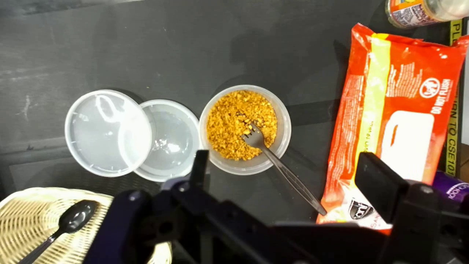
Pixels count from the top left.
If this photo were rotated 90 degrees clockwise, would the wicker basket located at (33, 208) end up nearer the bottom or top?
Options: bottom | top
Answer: top
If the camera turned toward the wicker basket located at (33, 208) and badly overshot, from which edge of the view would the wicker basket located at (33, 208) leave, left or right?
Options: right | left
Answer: right
